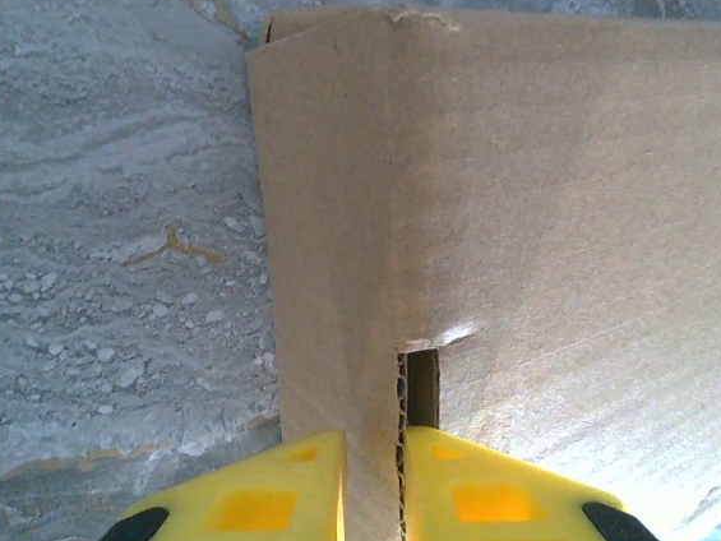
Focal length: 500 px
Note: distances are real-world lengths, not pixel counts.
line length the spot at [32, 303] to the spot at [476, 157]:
9.0 cm
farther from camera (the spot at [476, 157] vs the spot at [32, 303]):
The spot at [32, 303]
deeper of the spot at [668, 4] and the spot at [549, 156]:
The spot at [668, 4]
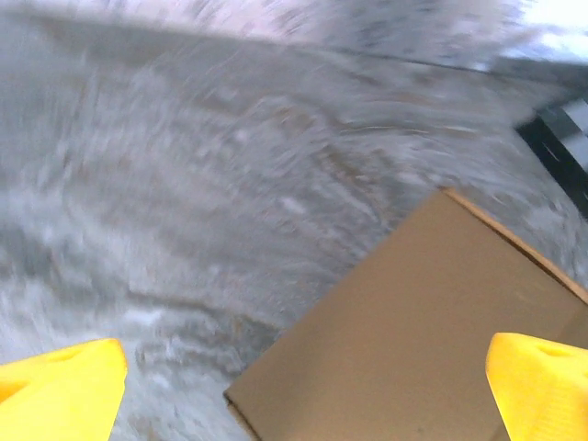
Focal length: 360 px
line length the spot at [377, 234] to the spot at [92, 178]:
33.0 cm
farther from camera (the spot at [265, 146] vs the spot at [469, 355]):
The spot at [265, 146]
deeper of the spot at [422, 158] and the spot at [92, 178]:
The spot at [422, 158]
